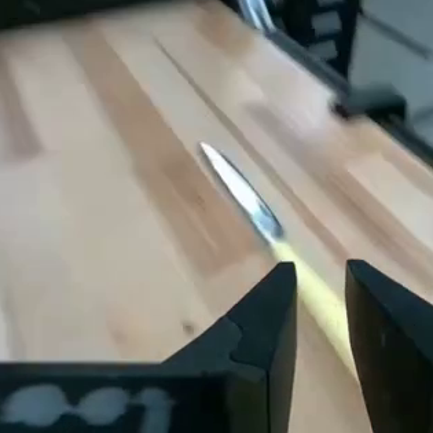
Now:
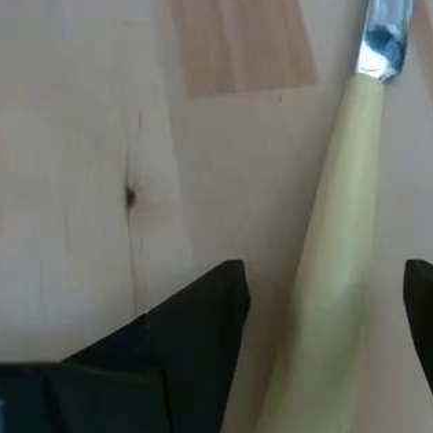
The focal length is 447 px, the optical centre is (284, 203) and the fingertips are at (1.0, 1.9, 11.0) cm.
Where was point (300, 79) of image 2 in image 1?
[251, 256]
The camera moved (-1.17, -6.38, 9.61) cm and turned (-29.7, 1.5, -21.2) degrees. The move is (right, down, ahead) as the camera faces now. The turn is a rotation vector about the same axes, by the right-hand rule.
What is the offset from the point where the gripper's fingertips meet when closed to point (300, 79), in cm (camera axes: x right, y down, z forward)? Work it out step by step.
Same point in image 1: (251, 256)
Lens distortion: small
Corrected for the turn = (251, 256) rotated by (29.7, -1.5, 21.2) degrees = (263, -1)
Parallax in y = -1 - 79 = -80 px
Pixels from centre = -1 - 203 = -204 px
Depth = (focal length * move down - pixels from centre * move ahead) / parallax = (447 * (-6.38) - (-204) * 9.61) / (-80) = (-2851.86 - (-1960.44)) / (-80) = -891.42 / (-80) = 11.1 cm
Right of the camera = (x - centre x) * depth / focal length = (300 - 284) * 11.1 / 447 = 0.4 cm
Down from the camera = (y - centre y) * depth / focal length = (79 - 203) * 11.1 / 447 = -3.1 cm
Offset = (right, down, depth) - fingertips = (0.4, -3.1, 11.1) - (1.0, 1.9, 11.0) = (-0.6, -5.0, 0.1) cm
Would the fingertips close on that exact spot? no
